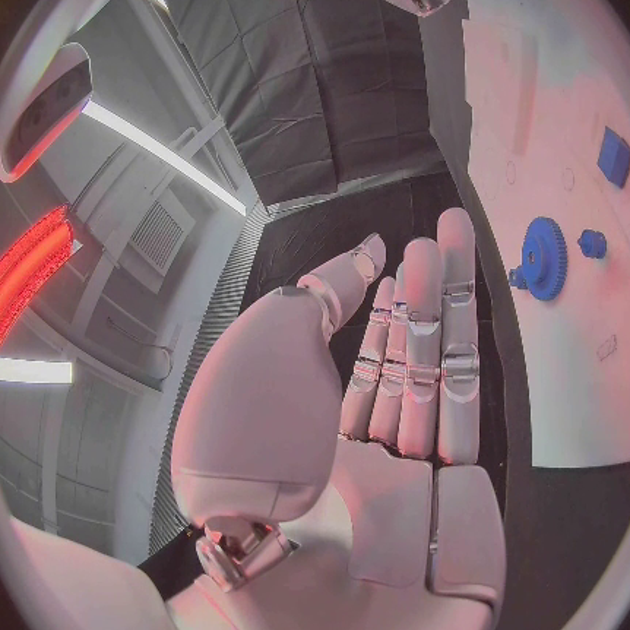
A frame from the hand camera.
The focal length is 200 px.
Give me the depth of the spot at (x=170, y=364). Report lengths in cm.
It's 134 cm away.
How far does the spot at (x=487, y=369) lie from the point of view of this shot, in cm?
The depth is 51 cm.
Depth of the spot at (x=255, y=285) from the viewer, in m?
Depth: 1.19 m.
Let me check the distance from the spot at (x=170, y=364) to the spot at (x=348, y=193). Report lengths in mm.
~1679 mm
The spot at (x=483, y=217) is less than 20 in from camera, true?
yes
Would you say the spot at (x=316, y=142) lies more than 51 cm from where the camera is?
yes
